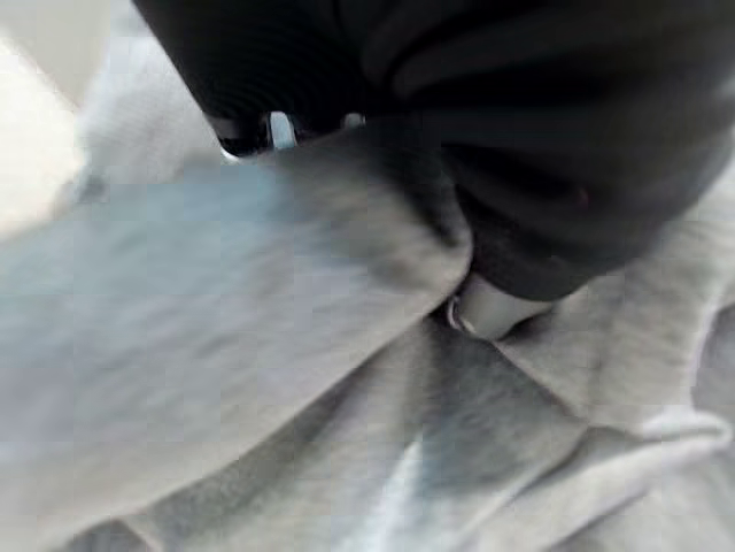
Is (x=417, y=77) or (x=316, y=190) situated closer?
(x=417, y=77)

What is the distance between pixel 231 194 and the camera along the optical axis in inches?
3.12

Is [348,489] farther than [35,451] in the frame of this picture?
Yes

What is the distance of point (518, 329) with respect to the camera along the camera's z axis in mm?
84

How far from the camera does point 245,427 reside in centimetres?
6.8

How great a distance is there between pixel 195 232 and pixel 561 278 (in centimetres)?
7.4

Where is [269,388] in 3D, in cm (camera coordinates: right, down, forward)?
(-2.1, 1.8, 7.2)

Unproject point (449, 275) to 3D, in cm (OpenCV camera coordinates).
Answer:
(1.6, -0.4, 7.5)

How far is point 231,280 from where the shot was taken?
0.261 ft

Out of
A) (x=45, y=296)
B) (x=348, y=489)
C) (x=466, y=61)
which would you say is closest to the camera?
(x=466, y=61)

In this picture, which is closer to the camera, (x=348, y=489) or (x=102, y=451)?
(x=102, y=451)

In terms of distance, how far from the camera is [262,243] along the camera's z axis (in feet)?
0.27

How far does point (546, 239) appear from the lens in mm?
62

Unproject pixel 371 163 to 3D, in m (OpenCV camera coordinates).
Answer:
(-0.001, -0.028, 0.077)

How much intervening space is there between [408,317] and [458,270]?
0.02 meters

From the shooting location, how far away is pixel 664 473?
0.339 feet

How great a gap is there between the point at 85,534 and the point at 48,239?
96 mm

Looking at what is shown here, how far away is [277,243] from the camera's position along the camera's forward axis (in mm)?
83

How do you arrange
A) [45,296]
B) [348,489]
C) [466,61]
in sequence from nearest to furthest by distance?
[466,61] < [45,296] < [348,489]

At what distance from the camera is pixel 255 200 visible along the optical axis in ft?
0.27

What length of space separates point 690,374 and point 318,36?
92 millimetres

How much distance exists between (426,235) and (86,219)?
6.4 centimetres

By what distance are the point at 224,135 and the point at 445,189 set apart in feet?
0.20
